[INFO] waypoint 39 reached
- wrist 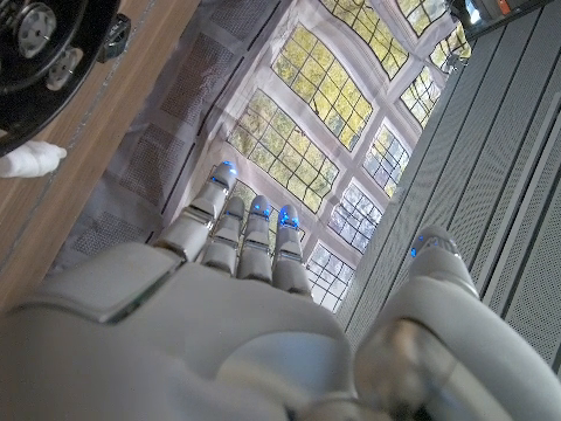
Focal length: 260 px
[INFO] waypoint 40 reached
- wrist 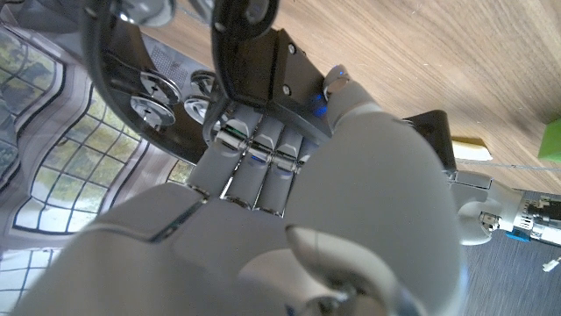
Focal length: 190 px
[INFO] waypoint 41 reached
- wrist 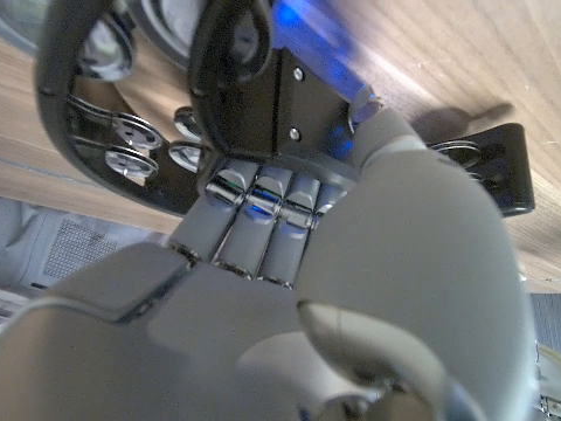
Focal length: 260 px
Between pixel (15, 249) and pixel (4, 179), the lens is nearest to pixel (4, 179).
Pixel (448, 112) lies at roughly 15.5 centimeters from the camera.
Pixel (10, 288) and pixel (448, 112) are 72.1 centimeters apart.
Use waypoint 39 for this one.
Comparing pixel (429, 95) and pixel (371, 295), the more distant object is pixel (371, 295).
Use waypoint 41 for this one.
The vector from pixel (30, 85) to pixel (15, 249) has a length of 48.9 centimeters.
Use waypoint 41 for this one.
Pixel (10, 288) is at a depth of 50.6 centimeters.
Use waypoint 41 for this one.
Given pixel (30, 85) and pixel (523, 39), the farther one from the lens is pixel (30, 85).
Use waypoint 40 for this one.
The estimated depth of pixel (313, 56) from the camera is 37.5 centimeters.
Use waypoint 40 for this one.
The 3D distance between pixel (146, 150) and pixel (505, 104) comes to 80.8 centimeters.
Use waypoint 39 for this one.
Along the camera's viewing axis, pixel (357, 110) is 84.5 centimeters out.
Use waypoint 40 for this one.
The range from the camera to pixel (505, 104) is 30.7 centimeters.
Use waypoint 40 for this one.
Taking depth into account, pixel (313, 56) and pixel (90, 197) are 62.2 centimeters apart.
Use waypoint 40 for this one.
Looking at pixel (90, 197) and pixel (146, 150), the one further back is pixel (146, 150).
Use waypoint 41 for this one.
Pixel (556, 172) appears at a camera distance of 19.0 centimeters.
